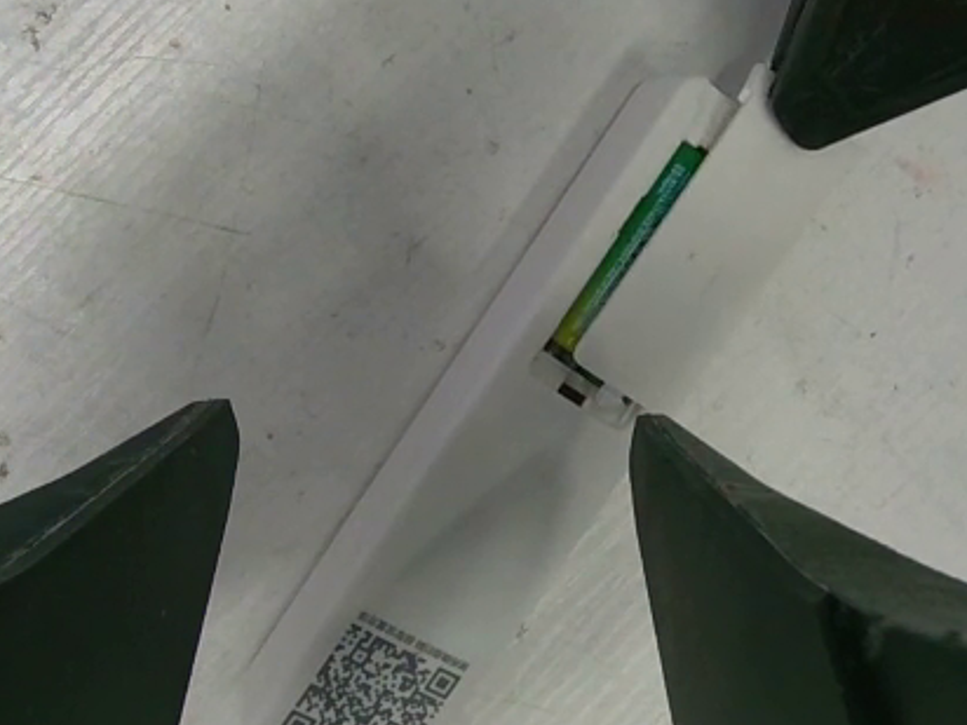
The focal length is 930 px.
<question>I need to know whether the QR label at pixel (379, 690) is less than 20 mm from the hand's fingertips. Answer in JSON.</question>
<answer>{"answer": false}</answer>
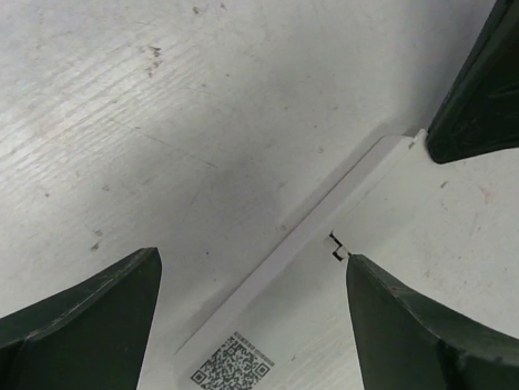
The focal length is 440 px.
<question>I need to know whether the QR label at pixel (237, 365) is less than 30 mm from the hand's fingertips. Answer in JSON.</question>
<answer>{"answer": false}</answer>
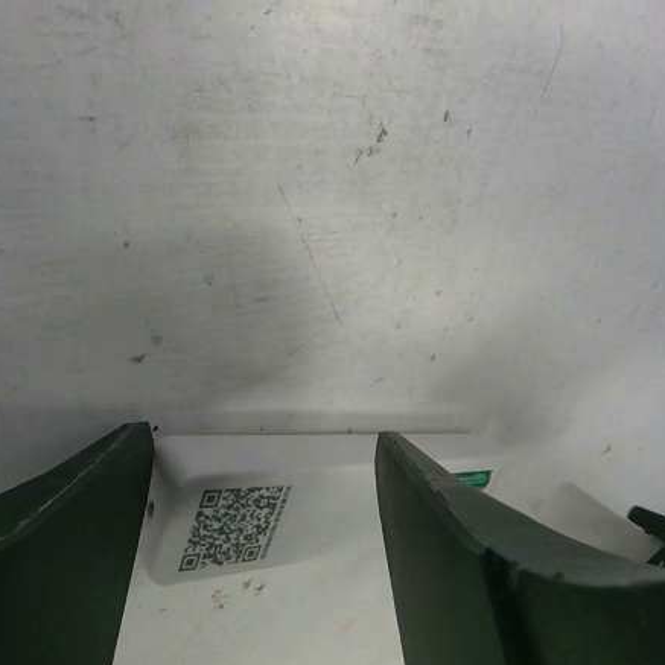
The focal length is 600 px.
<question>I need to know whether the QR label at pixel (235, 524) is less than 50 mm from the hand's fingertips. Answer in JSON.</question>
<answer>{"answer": true}</answer>
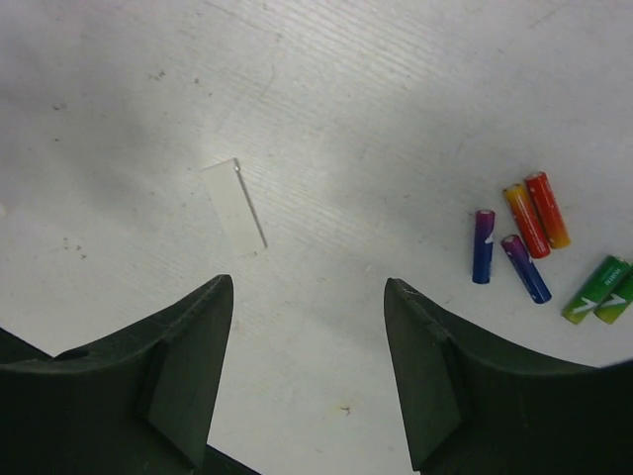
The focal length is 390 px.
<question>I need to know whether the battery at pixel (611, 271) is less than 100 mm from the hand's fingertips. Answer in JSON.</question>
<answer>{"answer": false}</answer>
